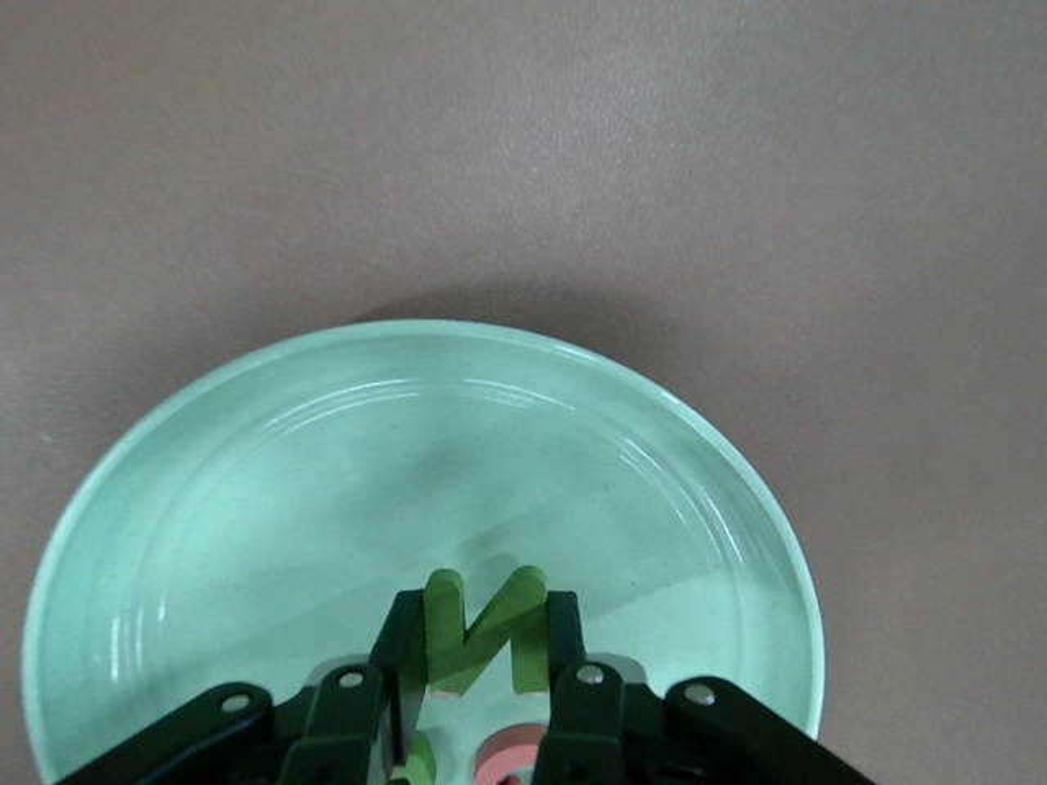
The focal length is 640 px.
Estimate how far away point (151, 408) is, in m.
0.17
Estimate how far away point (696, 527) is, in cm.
16.9
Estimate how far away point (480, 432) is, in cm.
16.5
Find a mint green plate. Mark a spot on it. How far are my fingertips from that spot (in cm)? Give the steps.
Where the fingertips would meet: pixel (485, 625), depth ≈ 16.4 cm
Mint green plate: pixel (241, 543), depth ≈ 16.9 cm
Ahead = object depth - fingertip depth = 16.9 - 16.4 = 0.5 cm
Right of the fingertips ≈ -6.6 cm
Down from the fingertips ≈ -2.0 cm
Distance = √(ahead² + right² + down²) = √(0.5² + (-6.6)² + (-2.0)²) = 6.9 cm
